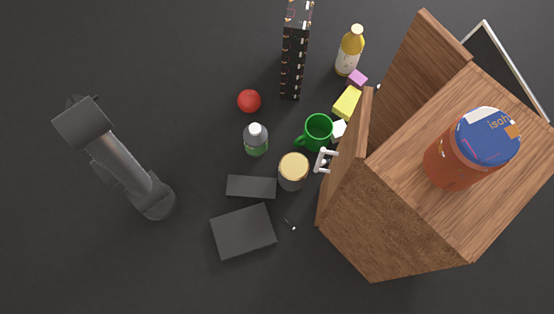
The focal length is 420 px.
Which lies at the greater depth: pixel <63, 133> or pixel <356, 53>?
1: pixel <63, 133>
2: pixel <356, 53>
2
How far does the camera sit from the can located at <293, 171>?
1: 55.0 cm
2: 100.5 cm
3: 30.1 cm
2
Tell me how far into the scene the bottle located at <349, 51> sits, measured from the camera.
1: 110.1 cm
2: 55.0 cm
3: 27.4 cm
1
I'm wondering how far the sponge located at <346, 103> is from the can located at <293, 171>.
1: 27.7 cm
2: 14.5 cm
1
